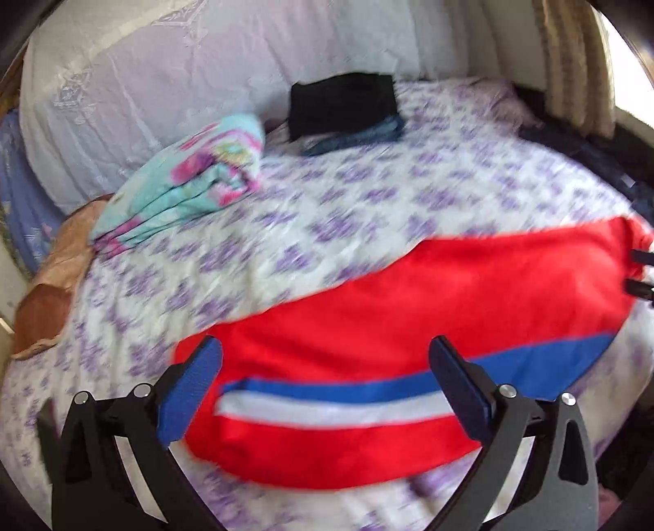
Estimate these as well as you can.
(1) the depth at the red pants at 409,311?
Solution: It's roughly 19.3 cm from the lens.
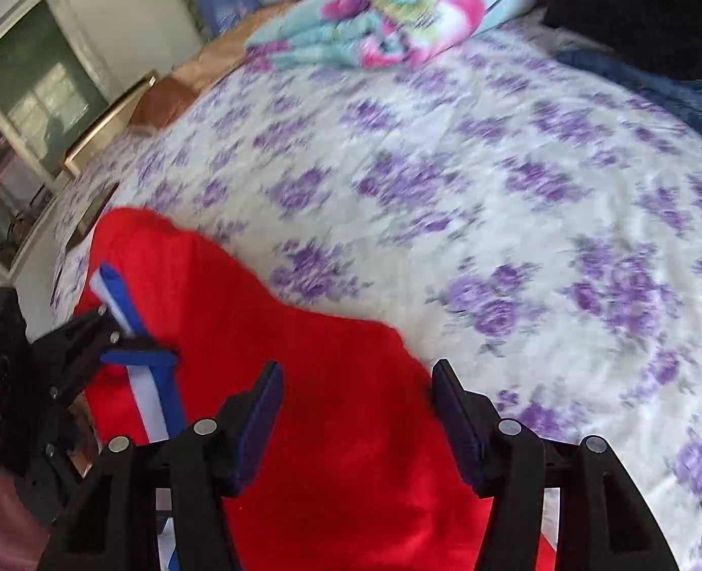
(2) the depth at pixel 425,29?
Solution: It's roughly 25.9 cm from the lens.
